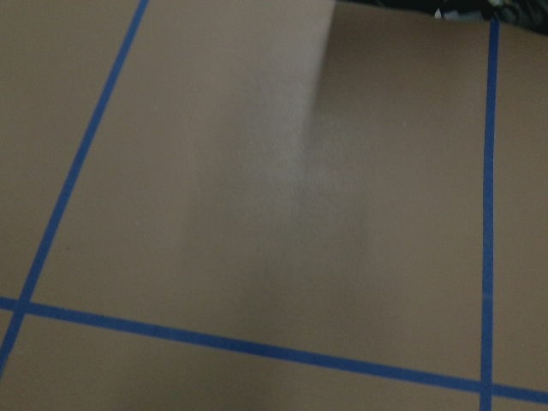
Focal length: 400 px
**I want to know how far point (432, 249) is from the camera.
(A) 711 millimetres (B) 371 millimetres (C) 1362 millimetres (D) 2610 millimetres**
(B)

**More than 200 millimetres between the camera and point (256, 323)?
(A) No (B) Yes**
(B)

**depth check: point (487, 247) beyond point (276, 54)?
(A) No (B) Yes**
(A)

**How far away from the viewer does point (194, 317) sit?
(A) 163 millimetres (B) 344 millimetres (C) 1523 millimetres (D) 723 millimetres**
(B)

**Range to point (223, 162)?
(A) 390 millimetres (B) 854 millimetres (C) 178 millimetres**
(A)

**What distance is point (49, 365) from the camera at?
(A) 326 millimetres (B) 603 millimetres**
(A)

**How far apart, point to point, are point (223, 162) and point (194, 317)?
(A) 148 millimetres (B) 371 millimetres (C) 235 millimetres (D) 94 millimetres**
(A)

